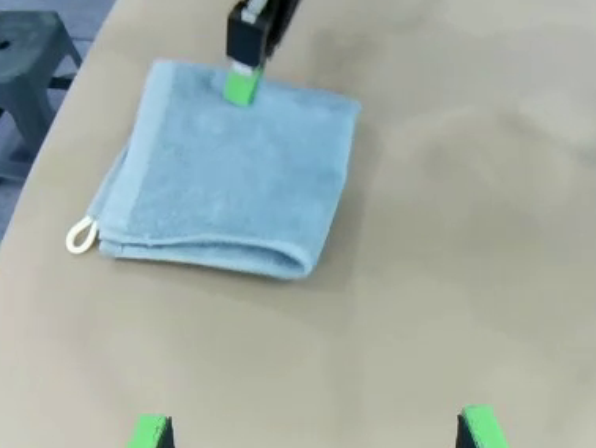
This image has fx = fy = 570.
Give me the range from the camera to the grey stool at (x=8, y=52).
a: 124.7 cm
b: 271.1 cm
a
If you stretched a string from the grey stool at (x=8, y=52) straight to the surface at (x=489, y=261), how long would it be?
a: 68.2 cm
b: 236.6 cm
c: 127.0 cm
c
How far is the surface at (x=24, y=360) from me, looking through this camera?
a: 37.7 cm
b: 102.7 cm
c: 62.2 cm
a
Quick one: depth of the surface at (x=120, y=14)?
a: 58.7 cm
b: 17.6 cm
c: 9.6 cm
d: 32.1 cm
a
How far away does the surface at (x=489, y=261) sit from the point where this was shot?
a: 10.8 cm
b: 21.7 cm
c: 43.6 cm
c
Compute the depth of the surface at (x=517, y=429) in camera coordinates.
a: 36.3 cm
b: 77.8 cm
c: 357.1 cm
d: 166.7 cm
a
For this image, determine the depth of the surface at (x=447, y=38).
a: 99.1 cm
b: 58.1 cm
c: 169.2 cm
b
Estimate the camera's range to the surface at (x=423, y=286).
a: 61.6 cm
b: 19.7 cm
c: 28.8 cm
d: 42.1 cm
d
